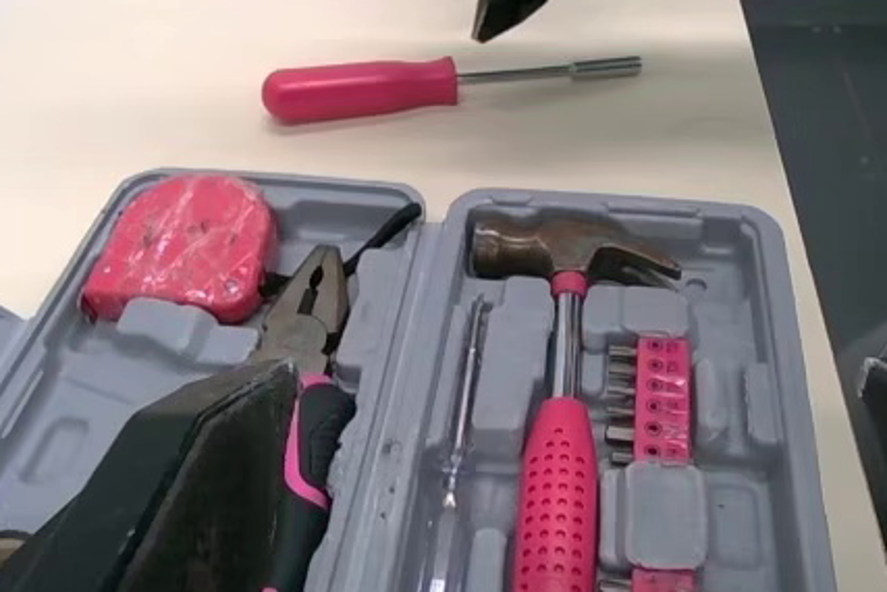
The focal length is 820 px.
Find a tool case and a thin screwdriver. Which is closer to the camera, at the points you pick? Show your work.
Tool case: pixel (40, 389), depth ≈ 25.6 cm
Thin screwdriver: pixel (304, 96), depth ≈ 35.9 cm
Comparison: 25.6 < 35.9
Answer: tool case
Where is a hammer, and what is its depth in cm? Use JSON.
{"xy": [566, 248], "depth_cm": 28.4}
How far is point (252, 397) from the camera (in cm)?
8.5
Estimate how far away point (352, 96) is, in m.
0.363
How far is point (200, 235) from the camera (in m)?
0.283
